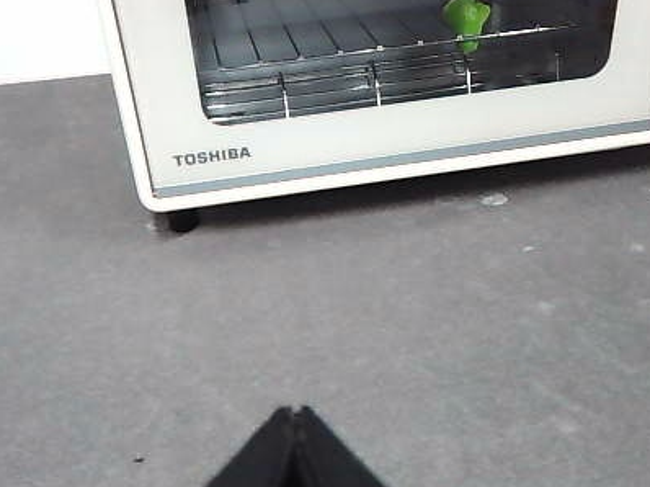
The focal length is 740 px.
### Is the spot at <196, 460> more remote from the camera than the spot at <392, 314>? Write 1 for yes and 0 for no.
0

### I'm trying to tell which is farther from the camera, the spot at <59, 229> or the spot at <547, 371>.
spot at <59, 229>

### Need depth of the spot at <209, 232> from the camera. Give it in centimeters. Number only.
44.1

